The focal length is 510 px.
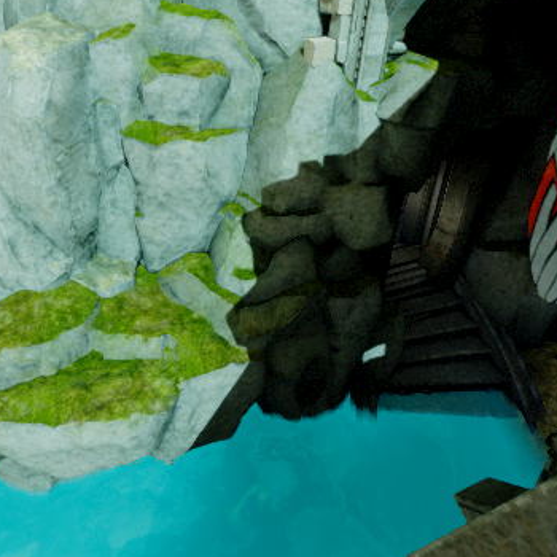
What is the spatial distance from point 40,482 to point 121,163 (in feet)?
22.0

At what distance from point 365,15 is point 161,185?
16.8 feet

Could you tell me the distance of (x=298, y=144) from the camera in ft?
32.6

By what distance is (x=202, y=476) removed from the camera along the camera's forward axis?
12001mm

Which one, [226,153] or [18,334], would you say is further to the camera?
[226,153]

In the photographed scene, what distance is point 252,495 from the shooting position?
11827 mm

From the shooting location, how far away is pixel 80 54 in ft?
29.8

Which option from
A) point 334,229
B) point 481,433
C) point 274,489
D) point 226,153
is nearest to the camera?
point 226,153

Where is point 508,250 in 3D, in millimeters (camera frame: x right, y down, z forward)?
(5875, -891, 14244)

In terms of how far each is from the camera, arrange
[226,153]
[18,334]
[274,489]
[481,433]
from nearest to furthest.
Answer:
[18,334], [226,153], [274,489], [481,433]

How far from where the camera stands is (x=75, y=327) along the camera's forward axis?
993 centimetres

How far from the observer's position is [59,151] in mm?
9102

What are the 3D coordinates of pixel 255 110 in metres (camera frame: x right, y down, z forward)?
(-0.51, -3.66, 10.57)

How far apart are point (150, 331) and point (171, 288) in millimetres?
1289

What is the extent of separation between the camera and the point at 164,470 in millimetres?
11980

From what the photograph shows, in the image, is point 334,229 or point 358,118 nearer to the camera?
point 358,118

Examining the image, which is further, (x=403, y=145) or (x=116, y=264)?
(x=116, y=264)

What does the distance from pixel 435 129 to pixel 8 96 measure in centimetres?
790

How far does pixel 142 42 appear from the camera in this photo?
9.61m

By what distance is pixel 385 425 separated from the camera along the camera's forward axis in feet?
43.9

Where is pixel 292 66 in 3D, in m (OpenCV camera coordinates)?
(0.26, -4.26, 9.70)

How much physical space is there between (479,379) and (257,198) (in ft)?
25.0

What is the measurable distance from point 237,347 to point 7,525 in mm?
5820
